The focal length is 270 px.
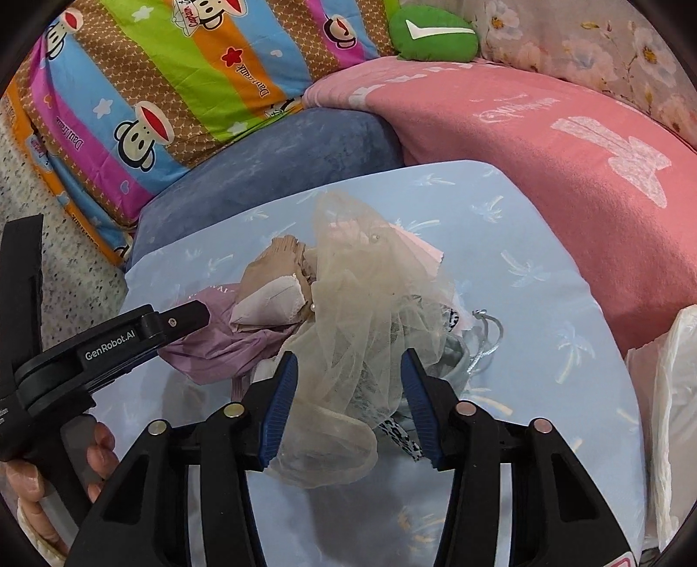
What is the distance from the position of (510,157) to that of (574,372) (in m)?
0.303

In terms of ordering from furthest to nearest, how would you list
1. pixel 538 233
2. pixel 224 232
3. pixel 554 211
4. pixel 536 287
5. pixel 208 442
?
pixel 224 232 → pixel 554 211 → pixel 538 233 → pixel 536 287 → pixel 208 442

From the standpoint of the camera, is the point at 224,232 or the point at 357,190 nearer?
the point at 357,190

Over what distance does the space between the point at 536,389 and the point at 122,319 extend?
9.73 inches

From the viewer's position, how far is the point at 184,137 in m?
0.611

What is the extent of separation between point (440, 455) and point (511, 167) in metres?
0.392

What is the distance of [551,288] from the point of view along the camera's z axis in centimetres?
18.6

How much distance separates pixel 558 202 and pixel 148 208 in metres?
0.983

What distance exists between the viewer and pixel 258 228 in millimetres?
347

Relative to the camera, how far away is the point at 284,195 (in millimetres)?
549

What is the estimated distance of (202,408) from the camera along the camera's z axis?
207 mm

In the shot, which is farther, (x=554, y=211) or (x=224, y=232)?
(x=224, y=232)

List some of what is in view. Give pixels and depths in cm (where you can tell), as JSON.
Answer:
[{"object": "mauve bag", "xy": [217, 353], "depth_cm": 15.3}, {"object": "striped monkey pillow", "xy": [174, 87]}, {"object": "beige netting", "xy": [366, 305], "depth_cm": 14.3}, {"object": "white bin bag", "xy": [671, 392]}, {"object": "green toy", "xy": [431, 32]}, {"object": "pink blanket", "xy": [544, 144], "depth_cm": 24.6}]

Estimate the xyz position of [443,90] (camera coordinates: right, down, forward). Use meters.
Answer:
(0.194, -0.425, 0.422)

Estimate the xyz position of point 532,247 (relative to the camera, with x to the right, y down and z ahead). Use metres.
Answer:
(0.176, -0.045, 0.216)

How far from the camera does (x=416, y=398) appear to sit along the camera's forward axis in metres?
0.092

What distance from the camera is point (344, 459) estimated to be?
0.122 m

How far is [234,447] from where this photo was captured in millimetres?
61
